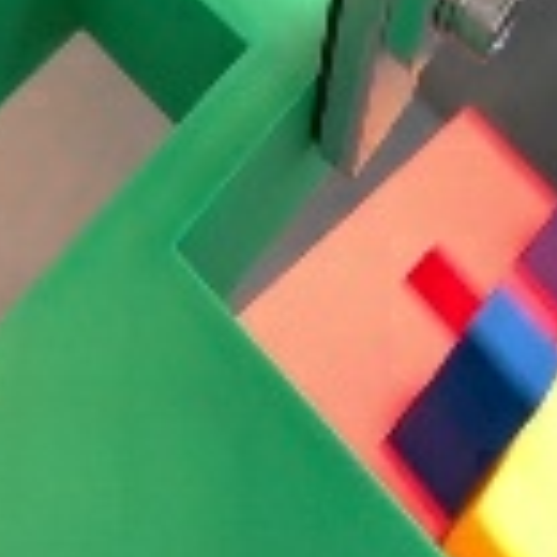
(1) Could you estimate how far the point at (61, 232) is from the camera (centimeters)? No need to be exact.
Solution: 39
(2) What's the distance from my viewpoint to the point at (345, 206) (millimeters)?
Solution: 490
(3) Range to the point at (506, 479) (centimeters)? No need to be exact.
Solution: 31
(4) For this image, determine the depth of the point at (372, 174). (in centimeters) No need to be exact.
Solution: 52
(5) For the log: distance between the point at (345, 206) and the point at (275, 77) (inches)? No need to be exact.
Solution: 14
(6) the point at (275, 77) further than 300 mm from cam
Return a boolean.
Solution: False
